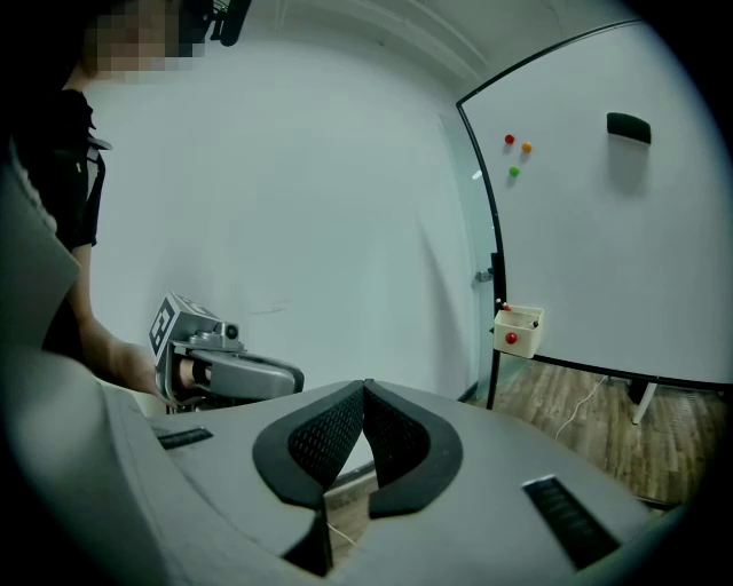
1. Seen from the camera, which is farther off, the surface at (414, 268) or the surface at (372, 220)?
The surface at (414, 268)
2. please estimate depth for the surface at (470, 237)
(Unit: centimetres)
Approx. 112.4 cm
3. How far away does the surface at (478, 343) sit from the point where this was shot? (Unit: centimetres)
Approx. 121.4 cm
4. What's the distance to the surface at (397, 239) from the camera position? (Unit: centimetres)
Approx. 82.1 cm
5. I need to know: is the surface at (368, 274) nearer the camera than the surface at (464, 221) is?
Yes
6. What's the length of the vector from the surface at (368, 274) to the surface at (478, 343)? (Unit: centimetres)
Approx. 111.5 cm
7. Any idea how far the surface at (470, 237) is from the surface at (464, 221)? (Unit: centimetres)
Approx. 12.4 cm
